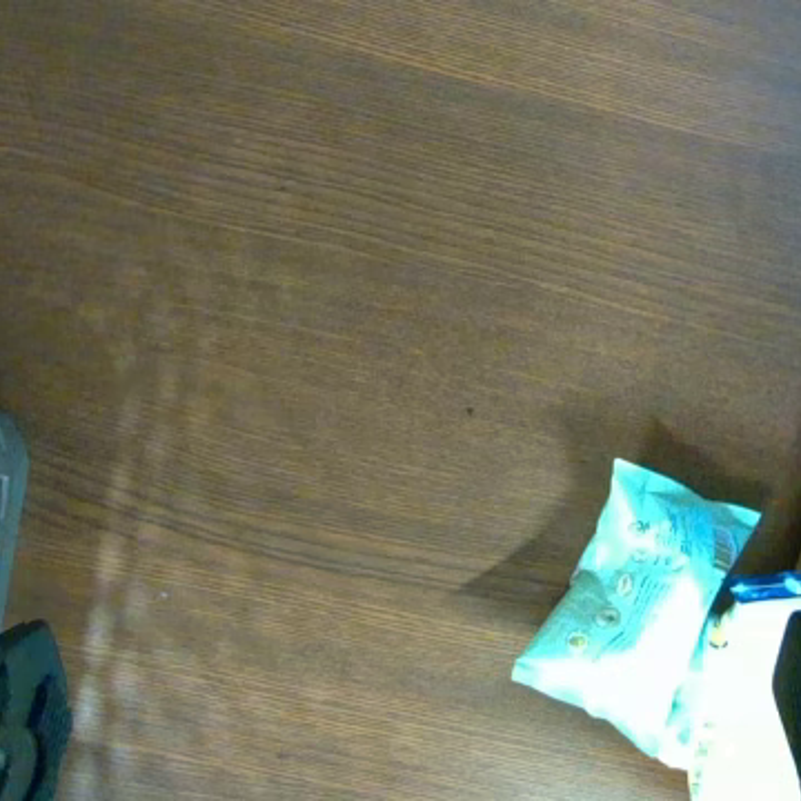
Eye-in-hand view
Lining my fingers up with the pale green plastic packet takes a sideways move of 0.084 m to the right.
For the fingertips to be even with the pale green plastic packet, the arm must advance 0.177 m.
